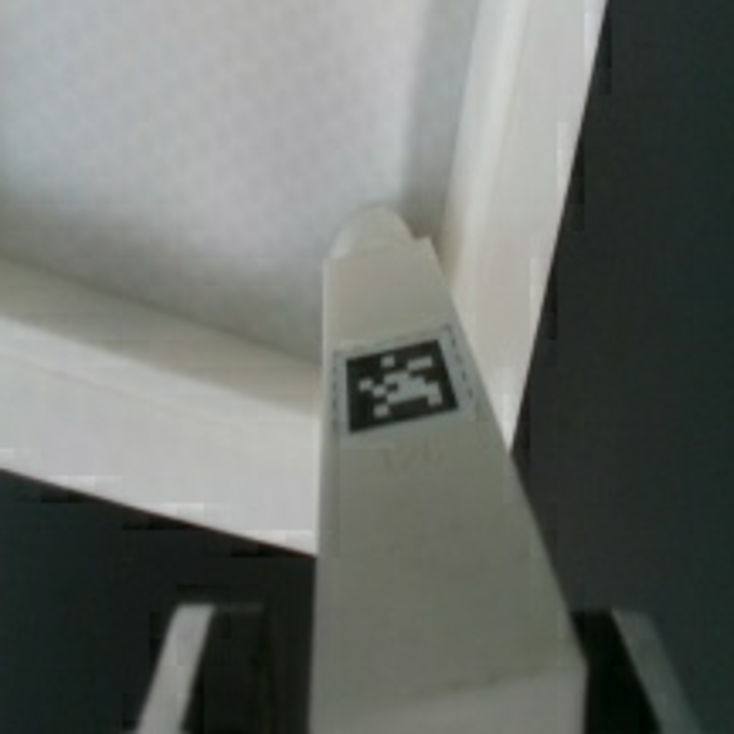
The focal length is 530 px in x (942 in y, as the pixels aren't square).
Q: Is the surface at (15, 701) or is the leg at (412, 497) the farther one from the camera?
A) the surface at (15, 701)
B) the leg at (412, 497)
A: A
Q: What's the z-distance of the slab at (191, 158) from the camera?
A) 14 inches
B) 7 inches
A: B
Q: need distance the slab at (191, 158) to the leg at (412, 497)
A) 5 inches
B) 2 inches
A: A
Q: How far apart, point to point, are the surface at (212, 487) and the surface at (15, 701)?
A) 5 inches
B) 6 inches
A: A
Q: How far off is the surface at (11, 460) from the surface at (358, 525)?
A) 5 inches
B) 10 inches
C) 3 inches
A: A
